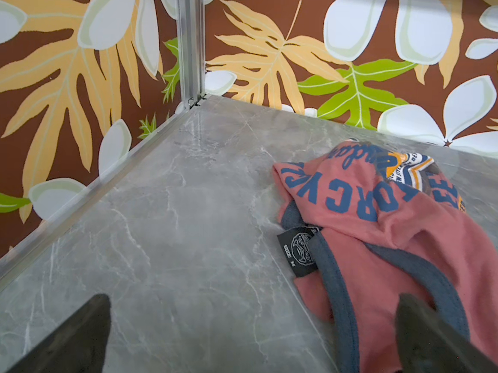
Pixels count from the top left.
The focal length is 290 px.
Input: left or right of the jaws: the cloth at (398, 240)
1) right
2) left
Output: 1)
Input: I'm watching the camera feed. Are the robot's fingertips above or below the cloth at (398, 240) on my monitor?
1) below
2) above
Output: 1)
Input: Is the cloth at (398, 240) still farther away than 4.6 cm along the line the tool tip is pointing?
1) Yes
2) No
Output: 1)
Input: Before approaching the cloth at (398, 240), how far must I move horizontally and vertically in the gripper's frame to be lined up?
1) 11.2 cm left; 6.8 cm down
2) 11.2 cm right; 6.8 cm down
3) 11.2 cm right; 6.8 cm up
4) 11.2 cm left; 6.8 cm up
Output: 2)
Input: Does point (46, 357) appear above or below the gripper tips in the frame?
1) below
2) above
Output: 1)
